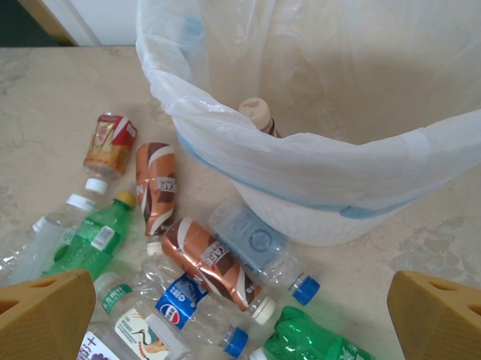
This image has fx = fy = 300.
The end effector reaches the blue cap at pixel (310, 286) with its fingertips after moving 8.0 centimeters right, 19.5 centimeters down and 18.2 centimeters forward.
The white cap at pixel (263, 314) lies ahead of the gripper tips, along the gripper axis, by 17.0 centimeters.
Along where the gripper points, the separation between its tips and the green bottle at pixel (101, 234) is 25.5 centimeters.
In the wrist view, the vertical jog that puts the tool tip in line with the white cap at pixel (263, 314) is 22.9 centimeters down.
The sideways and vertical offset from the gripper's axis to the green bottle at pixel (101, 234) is 19.3 centimeters left and 17.8 centimeters down.
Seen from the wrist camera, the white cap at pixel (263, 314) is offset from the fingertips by 2.6 centimeters right.
